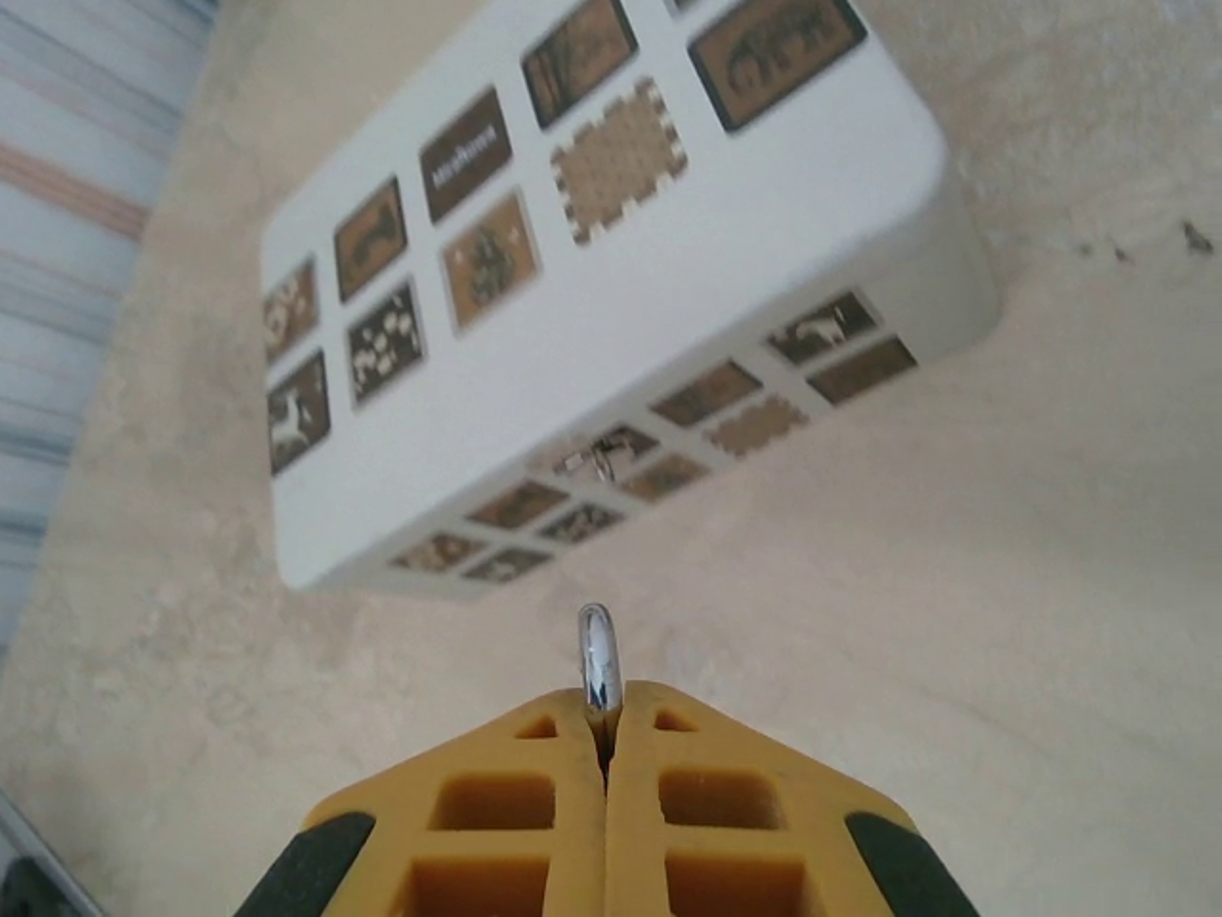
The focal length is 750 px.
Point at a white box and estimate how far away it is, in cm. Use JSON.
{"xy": [795, 243], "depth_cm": 17.2}
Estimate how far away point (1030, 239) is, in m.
0.225
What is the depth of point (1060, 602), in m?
0.198
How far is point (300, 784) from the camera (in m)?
0.358
